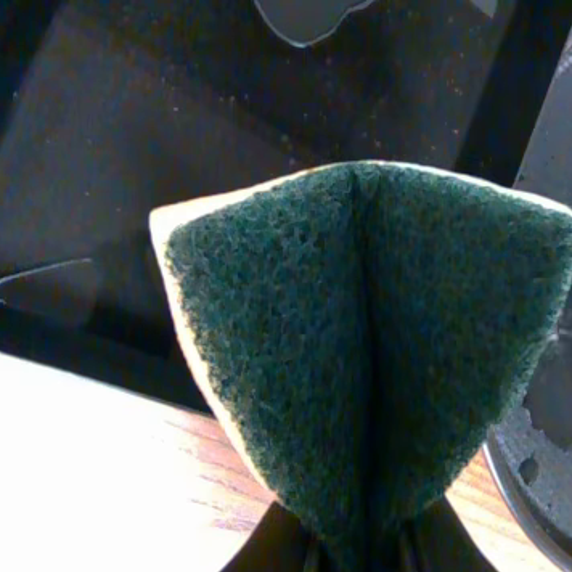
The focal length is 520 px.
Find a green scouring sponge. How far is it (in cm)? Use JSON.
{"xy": [306, 306], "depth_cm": 7.1}
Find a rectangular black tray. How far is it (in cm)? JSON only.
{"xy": [113, 106], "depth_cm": 19.0}
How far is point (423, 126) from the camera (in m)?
0.239
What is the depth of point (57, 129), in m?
0.183
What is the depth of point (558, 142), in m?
0.269
